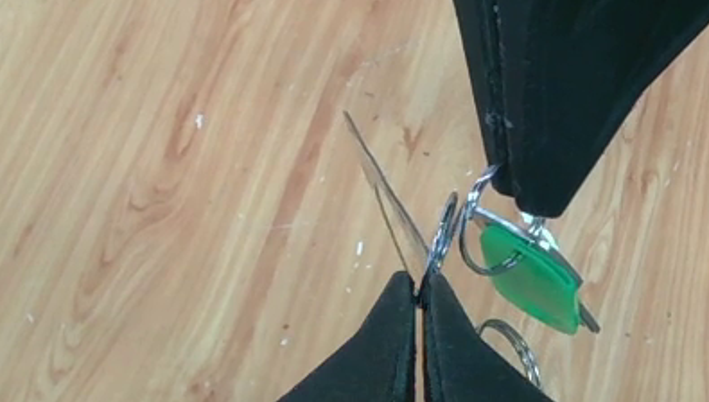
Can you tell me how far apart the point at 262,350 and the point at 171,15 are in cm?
26.9

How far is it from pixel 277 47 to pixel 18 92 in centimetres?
20.3

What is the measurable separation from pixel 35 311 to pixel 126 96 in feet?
0.522

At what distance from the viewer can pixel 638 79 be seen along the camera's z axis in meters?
0.129

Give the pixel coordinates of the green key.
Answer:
[535,282]

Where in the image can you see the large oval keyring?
(440, 234)

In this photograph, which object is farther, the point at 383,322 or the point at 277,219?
the point at 277,219

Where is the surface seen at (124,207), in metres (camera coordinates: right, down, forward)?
(-0.150, 0.004, 0.526)

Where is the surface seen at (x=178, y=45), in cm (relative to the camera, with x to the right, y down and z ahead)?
(-12.6, -11.2, 56.9)

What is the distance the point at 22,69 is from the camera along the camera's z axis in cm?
60.4

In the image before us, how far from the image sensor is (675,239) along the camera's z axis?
0.415 meters

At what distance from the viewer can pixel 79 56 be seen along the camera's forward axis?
1.942 feet

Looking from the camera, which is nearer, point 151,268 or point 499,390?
point 499,390

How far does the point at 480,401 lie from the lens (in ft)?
0.282

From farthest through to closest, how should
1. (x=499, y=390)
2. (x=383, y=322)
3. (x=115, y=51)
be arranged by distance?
(x=115, y=51) → (x=383, y=322) → (x=499, y=390)

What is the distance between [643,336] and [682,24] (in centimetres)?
31.1

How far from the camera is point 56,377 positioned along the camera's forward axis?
49.0 centimetres

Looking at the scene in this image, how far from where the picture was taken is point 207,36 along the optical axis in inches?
22.26

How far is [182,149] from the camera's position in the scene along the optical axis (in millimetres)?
532
